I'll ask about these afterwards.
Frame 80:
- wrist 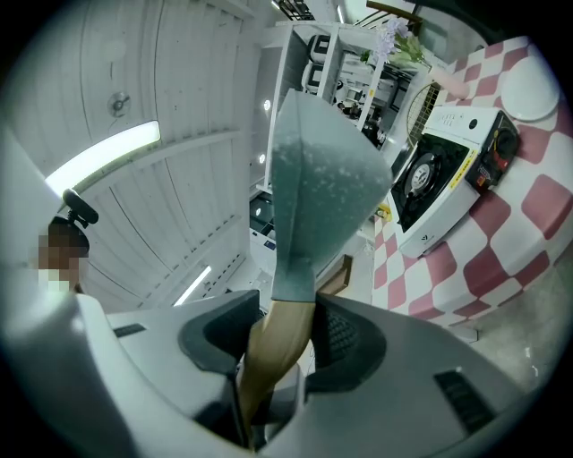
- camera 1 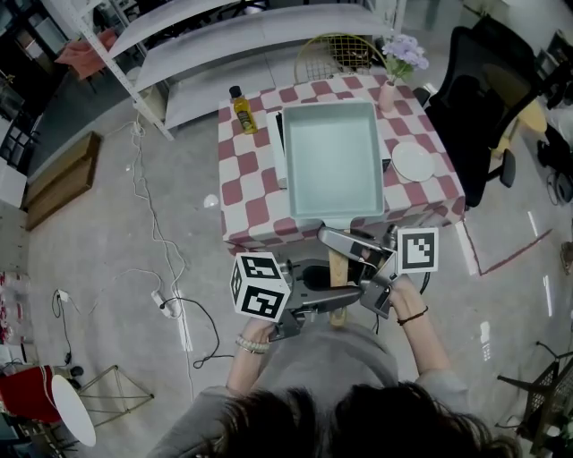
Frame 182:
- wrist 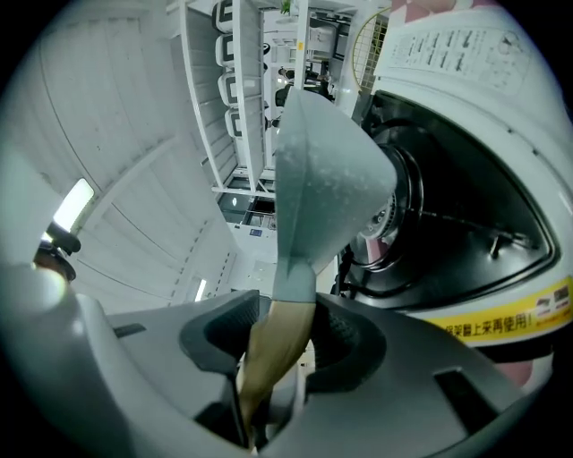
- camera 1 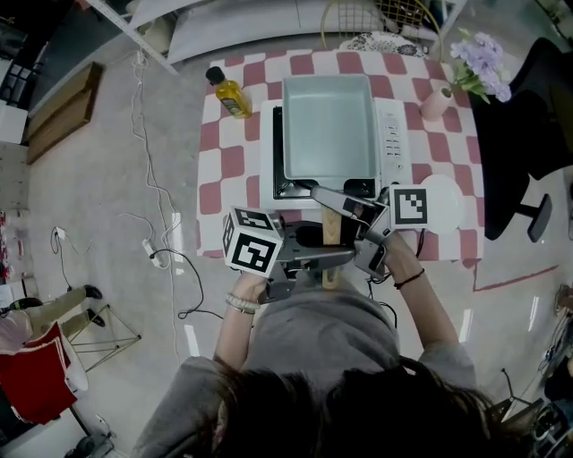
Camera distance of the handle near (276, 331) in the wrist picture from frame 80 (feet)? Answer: Approx. 0.2 ft.
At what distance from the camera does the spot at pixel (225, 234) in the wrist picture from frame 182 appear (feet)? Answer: Approx. 12.2 ft.
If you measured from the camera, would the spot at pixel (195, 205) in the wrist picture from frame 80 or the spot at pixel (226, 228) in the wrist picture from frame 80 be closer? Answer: The spot at pixel (195, 205) in the wrist picture from frame 80.
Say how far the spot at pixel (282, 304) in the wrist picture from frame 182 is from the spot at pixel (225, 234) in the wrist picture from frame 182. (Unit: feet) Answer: Approx. 13.3 ft.
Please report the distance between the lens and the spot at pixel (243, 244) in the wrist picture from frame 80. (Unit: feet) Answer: Approx. 13.6 ft.
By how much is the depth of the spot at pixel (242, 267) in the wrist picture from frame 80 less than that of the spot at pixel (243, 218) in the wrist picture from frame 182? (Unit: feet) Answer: 2.4 ft.
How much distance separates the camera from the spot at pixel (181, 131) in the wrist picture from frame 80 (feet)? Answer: Approx. 3.9 ft.
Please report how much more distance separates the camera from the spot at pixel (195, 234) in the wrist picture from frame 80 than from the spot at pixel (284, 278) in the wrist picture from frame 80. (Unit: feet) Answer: Approx. 7.2 ft.
